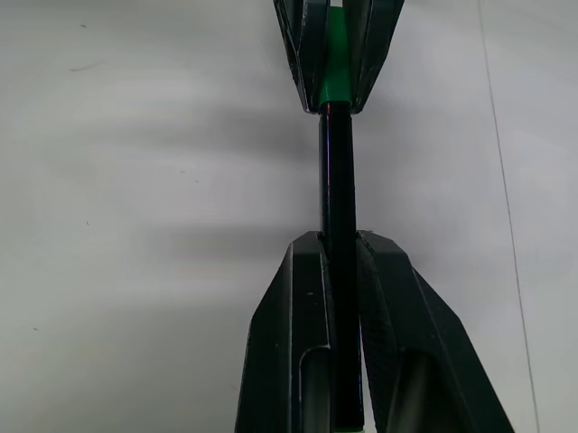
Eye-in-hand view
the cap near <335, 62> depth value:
3.9 inches.
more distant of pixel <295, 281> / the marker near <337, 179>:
The marker near <337, 179>.
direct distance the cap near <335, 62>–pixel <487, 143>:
7.3 inches.
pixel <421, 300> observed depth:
2.6 inches.
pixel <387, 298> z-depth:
2.6 inches.
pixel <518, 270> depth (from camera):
9.1 inches.
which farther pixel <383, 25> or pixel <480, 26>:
Pixel <480, 26>.
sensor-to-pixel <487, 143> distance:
9.4 inches.
